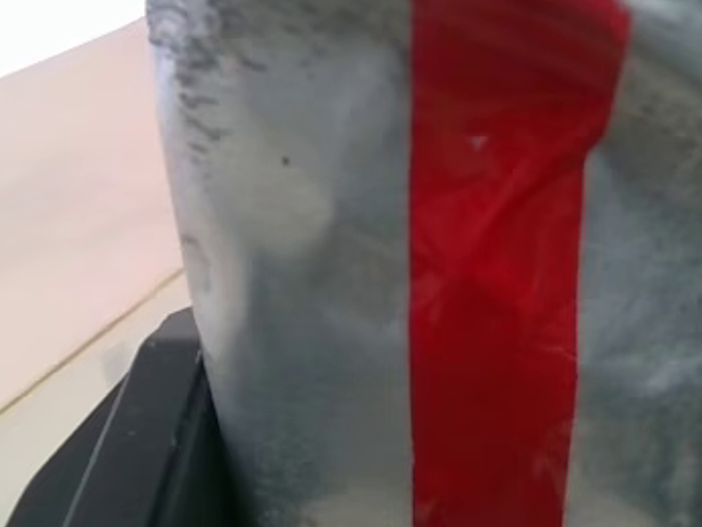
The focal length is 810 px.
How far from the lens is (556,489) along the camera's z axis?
6.2 cm

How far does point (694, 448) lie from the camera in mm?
62

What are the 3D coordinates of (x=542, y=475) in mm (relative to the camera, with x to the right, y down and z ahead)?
(15, 16, 61)

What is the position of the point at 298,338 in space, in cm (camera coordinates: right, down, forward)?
(-0.4, 0.6, 6.0)

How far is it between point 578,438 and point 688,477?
1.2cm

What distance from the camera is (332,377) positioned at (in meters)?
0.061

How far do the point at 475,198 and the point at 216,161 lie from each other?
0.062 feet

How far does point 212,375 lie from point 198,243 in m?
0.013

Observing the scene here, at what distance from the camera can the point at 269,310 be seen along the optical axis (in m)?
0.061

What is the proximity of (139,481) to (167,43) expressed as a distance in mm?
34

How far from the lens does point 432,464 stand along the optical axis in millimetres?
62

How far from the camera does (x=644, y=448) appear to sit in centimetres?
6.1

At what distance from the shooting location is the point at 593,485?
0.062 meters

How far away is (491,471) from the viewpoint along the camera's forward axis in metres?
0.061

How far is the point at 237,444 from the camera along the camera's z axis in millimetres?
70

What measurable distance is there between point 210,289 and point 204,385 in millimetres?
13

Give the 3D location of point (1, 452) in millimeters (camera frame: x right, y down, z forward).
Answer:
(-107, 58, 249)

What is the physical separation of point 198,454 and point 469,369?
0.025 meters
